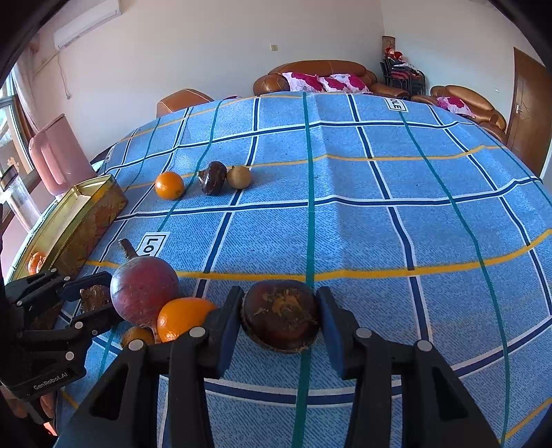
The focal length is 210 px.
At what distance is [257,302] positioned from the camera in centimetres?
10.0

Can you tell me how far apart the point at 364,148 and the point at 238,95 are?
2.60 meters

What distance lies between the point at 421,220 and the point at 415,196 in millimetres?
34

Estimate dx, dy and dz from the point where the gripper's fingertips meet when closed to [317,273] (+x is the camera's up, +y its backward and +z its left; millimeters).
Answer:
(12, -14, -26)

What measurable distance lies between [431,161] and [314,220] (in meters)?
0.19

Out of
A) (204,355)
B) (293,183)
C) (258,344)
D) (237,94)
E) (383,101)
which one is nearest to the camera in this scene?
(204,355)

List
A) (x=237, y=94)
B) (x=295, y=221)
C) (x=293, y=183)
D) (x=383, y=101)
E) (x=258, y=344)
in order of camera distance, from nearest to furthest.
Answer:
(x=258, y=344)
(x=295, y=221)
(x=293, y=183)
(x=383, y=101)
(x=237, y=94)

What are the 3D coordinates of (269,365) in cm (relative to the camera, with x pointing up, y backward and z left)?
(-7.4, -10.7, 0.5)

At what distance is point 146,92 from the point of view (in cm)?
157.3

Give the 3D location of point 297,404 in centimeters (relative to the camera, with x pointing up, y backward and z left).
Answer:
(-9.1, -8.8, -1.0)

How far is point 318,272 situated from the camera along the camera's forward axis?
5.66 inches

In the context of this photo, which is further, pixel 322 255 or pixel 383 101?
pixel 383 101

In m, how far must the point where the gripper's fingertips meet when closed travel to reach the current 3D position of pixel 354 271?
0.05

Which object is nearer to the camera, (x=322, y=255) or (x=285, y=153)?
(x=322, y=255)

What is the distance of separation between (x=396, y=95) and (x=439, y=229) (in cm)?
322.5

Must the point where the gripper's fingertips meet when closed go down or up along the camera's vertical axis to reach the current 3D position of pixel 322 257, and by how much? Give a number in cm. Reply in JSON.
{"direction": "up", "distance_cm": 2.2}

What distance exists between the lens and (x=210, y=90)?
77.30 inches

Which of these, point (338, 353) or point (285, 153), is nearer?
point (338, 353)

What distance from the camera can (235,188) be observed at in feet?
0.76

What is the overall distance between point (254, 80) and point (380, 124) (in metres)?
2.64

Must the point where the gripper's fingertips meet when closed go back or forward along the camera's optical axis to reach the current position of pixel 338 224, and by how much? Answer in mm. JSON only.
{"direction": "forward", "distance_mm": 38}

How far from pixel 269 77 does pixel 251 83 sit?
278 mm

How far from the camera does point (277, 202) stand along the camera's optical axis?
7.92 inches

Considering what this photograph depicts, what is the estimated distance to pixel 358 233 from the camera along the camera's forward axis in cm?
16.1

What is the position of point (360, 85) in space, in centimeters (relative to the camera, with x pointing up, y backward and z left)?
(200.9, -211.1, -108.1)

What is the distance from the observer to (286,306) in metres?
0.10

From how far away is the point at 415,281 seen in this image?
0.13 m
